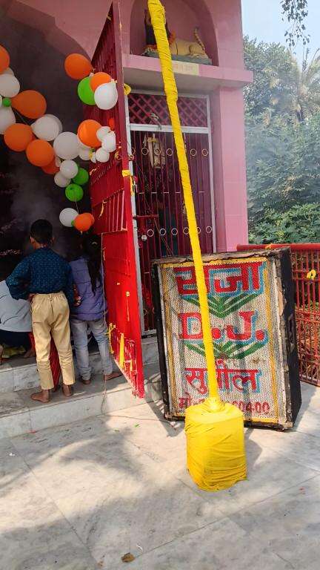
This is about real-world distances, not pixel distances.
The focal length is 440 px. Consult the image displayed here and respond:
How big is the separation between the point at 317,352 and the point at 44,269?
9.42ft

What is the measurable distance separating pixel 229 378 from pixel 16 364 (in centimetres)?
240

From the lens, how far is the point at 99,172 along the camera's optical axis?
4750 millimetres

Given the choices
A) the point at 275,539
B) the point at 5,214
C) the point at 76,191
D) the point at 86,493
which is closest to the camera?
the point at 275,539

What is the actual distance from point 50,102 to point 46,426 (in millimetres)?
4827

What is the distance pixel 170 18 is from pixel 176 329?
173 inches

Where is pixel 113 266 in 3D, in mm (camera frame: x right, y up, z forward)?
(-456, 179, 4363)

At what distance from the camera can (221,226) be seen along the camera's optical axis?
6.13 m

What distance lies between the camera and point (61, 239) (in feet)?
22.8

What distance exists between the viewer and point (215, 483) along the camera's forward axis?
2.90 meters

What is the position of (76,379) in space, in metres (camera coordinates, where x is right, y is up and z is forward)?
(-0.92, -1.04, 4.88)

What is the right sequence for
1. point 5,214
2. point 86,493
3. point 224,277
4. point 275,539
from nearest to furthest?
point 275,539
point 86,493
point 224,277
point 5,214

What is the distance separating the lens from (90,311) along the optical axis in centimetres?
455

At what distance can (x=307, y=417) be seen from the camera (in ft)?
12.8

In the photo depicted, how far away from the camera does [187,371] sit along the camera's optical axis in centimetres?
388

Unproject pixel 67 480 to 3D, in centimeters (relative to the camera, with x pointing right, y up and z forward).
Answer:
(-66, -140, 317)

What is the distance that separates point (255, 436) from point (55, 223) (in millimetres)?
4624

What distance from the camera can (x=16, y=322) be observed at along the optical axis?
5008mm

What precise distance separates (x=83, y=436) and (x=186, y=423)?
1.25 metres

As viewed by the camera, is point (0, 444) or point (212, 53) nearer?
point (0, 444)

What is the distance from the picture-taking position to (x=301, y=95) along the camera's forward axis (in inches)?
910

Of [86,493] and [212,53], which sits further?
[212,53]

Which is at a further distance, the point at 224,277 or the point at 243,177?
the point at 243,177
